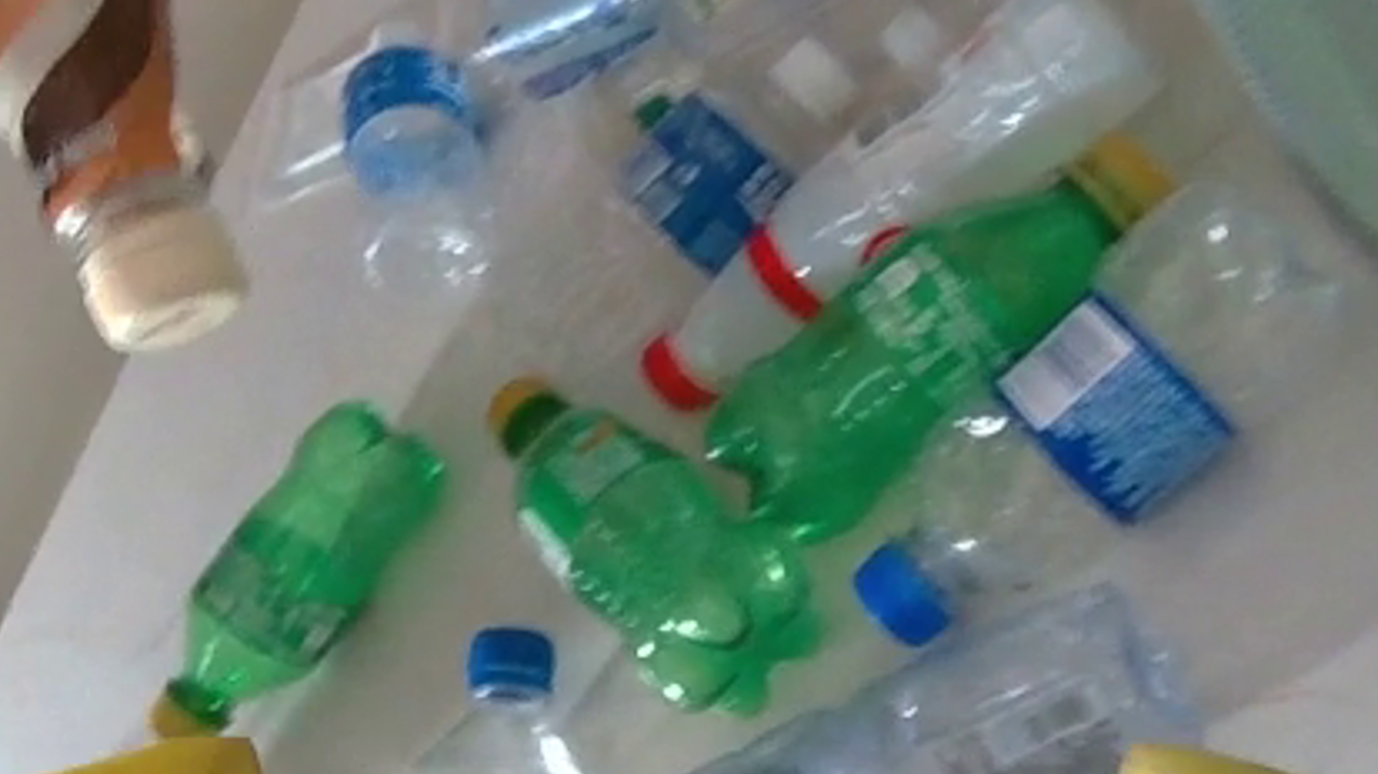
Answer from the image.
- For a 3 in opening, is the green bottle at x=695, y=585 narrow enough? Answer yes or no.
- Yes.
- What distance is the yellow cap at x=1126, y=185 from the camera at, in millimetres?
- Close to 390 mm.
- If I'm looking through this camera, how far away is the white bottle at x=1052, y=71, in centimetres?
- I'd estimate 40.2 cm.
